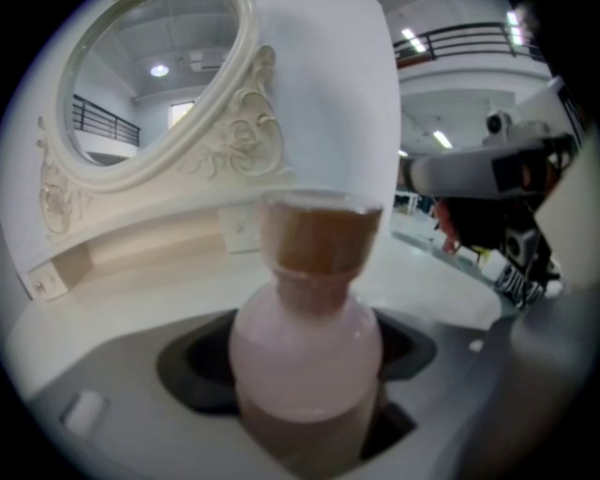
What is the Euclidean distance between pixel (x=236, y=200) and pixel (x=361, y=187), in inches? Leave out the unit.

17.1

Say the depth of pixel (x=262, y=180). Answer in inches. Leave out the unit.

10.7

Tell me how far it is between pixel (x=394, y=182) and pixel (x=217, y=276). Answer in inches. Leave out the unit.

27.7

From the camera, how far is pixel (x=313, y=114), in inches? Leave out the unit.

11.6

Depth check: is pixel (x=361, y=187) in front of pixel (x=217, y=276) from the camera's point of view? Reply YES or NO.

NO

